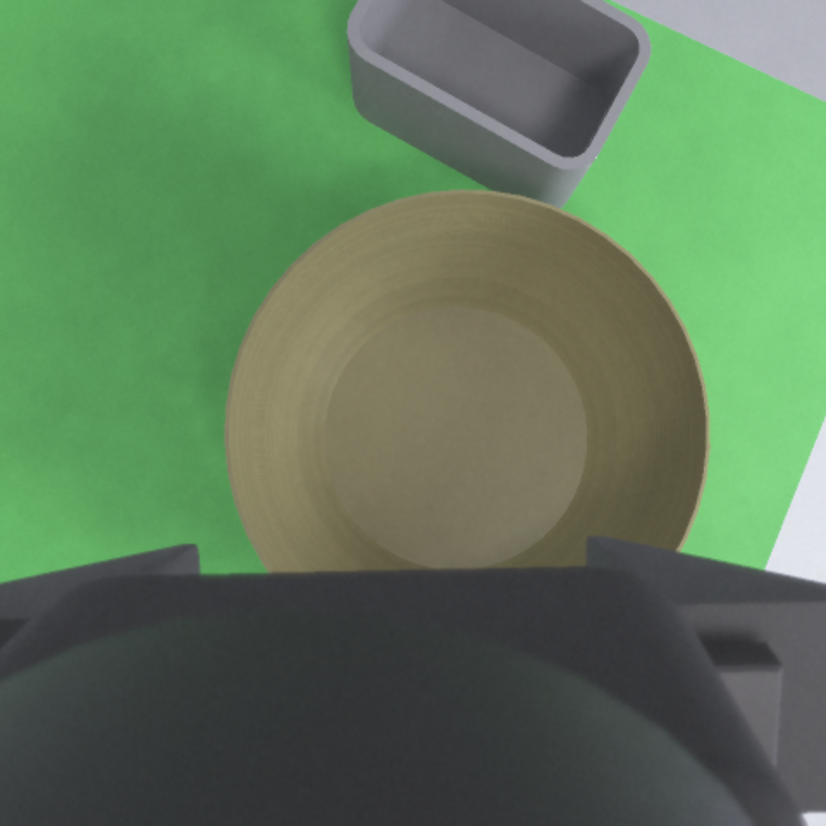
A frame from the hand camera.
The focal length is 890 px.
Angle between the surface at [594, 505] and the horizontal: 49 degrees
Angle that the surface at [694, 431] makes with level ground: 86 degrees
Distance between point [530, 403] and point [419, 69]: 13.2 cm
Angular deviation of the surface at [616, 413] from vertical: 37 degrees
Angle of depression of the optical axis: 86 degrees
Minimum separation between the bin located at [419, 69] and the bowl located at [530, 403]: 1.8 cm
